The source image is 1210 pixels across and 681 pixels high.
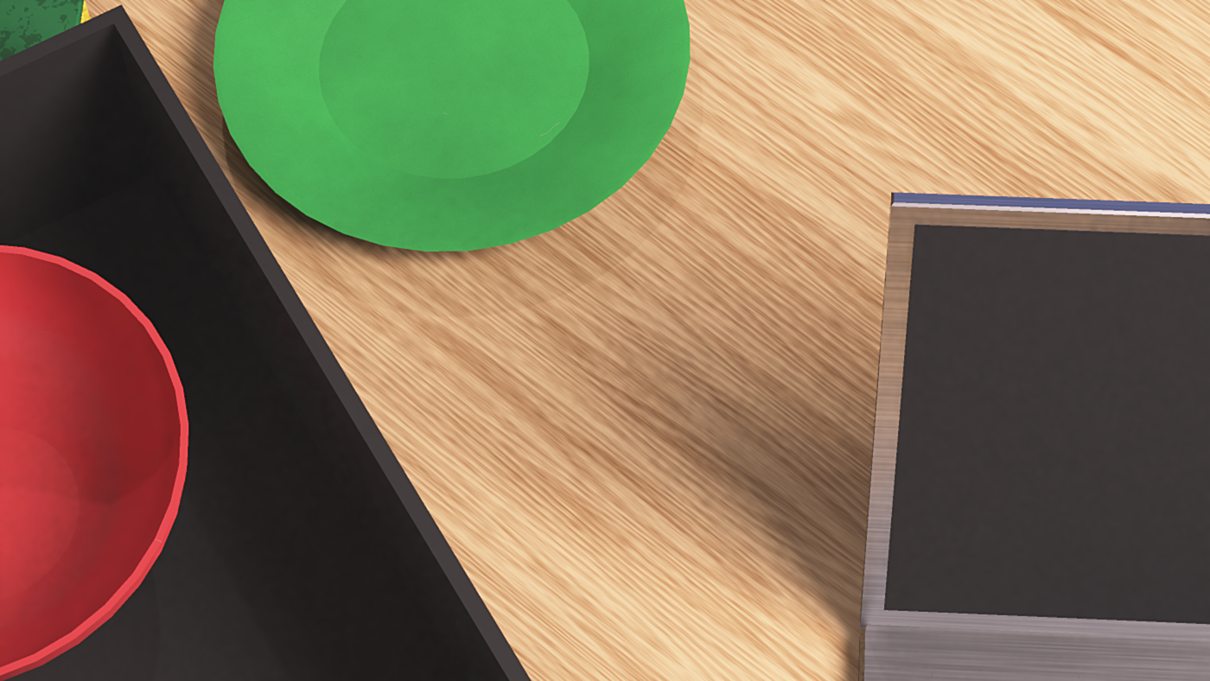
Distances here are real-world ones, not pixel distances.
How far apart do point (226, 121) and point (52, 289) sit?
0.18m

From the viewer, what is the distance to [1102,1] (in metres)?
1.46

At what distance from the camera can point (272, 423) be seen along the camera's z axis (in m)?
1.36

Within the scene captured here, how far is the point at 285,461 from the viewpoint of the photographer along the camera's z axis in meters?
1.35

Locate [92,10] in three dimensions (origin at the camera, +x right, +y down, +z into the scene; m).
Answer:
(-0.236, -0.152, 1.468)

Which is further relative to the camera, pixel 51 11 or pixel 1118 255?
pixel 51 11

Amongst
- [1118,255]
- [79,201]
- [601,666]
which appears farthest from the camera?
[79,201]

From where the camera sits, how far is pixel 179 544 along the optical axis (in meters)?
1.33

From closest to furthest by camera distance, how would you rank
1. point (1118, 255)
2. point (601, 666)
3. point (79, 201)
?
point (1118, 255) → point (601, 666) → point (79, 201)

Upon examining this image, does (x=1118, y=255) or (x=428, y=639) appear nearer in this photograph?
(x=1118, y=255)

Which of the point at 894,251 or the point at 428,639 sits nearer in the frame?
the point at 894,251

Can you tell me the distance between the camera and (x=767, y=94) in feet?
4.72

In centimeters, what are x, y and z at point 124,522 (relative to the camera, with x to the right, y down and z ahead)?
(-18.8, 7.1, 124.9)

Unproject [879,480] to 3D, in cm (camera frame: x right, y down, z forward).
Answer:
(10.7, 5.4, 124.6)

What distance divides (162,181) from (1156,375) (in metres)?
0.46

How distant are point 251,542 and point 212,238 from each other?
0.13 meters

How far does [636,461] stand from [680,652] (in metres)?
0.09

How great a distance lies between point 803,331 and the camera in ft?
4.52

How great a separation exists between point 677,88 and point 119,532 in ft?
1.11

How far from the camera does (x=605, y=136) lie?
4.644ft

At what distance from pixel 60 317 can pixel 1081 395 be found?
0.40m

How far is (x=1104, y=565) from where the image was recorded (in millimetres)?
1268

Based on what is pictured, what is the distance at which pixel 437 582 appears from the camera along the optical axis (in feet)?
4.01
